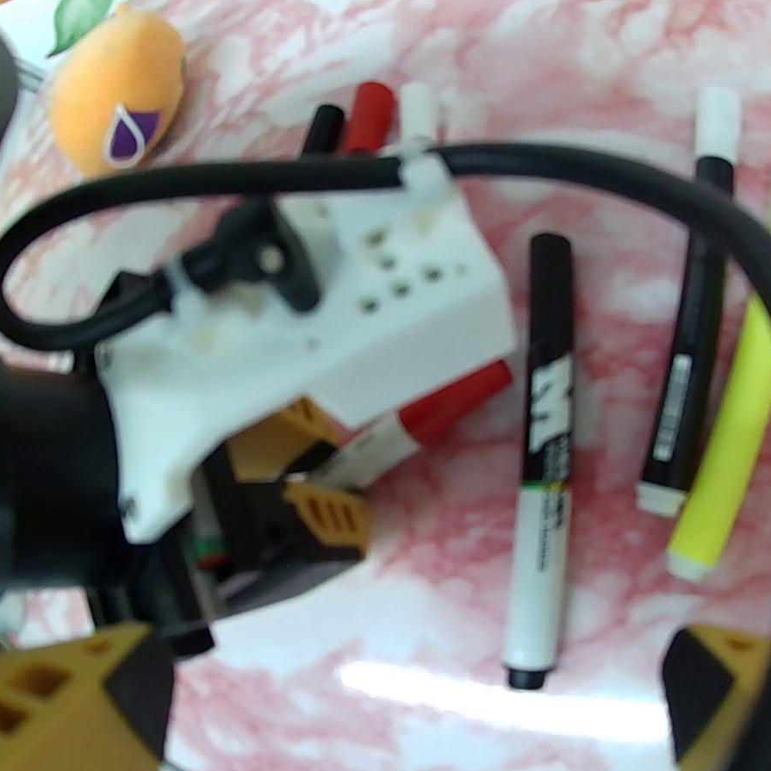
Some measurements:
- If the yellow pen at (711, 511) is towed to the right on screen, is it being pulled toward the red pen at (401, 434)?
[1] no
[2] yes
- 1
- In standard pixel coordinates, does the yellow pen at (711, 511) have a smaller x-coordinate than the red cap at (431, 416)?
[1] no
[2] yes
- 1
